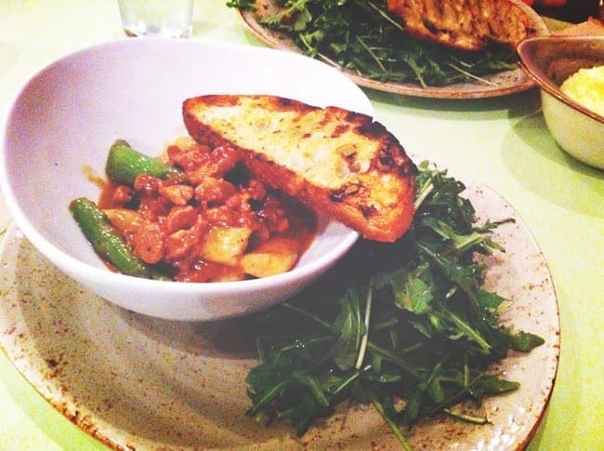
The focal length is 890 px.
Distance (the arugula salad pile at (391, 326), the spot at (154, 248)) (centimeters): 12.1
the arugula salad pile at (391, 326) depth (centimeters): 42.3
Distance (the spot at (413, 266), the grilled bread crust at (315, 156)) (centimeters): 7.4
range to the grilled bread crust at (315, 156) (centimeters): 44.7
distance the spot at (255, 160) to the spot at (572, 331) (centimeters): 18.8
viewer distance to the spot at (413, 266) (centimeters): 43.7
